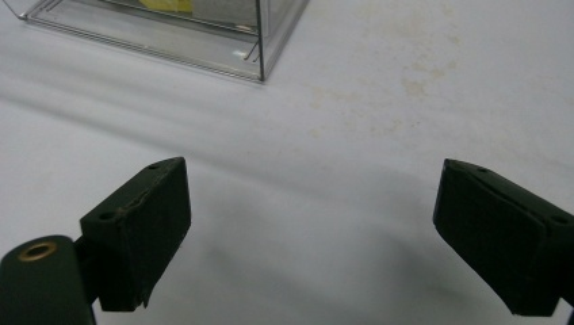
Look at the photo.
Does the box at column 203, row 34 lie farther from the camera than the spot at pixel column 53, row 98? yep
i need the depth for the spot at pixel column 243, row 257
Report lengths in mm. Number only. 108
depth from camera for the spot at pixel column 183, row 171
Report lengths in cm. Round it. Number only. 9
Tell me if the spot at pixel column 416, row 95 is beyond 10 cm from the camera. yep
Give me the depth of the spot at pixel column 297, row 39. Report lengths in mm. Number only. 168
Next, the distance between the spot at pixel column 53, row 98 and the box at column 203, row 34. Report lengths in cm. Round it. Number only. 8
